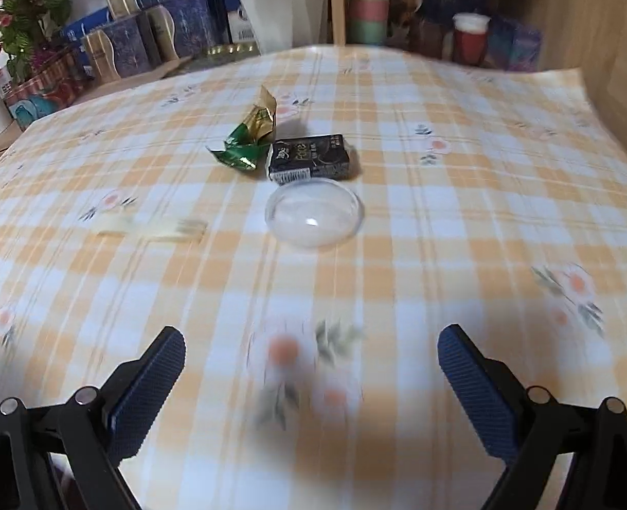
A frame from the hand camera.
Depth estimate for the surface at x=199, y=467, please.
13.0 centimetres

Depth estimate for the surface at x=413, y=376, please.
15.5 centimetres

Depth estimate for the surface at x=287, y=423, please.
14.5 centimetres

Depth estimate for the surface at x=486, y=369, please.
7.7 centimetres

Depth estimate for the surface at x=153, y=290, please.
19.8 centimetres

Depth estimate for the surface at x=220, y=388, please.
15.8 centimetres

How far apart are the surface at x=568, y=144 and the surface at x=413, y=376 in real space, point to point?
36.1 centimetres

